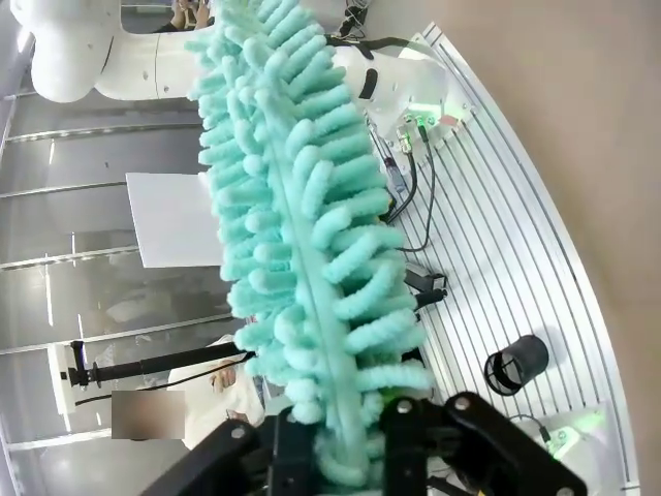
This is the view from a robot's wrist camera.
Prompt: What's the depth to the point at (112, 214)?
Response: 267.7 centimetres

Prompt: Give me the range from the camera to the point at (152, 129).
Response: 316.1 centimetres

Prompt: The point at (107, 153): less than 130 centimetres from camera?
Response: no

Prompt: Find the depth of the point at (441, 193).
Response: 74.5 centimetres

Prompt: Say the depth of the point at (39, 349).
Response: 199.2 centimetres

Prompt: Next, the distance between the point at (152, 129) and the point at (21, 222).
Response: 153.0 centimetres

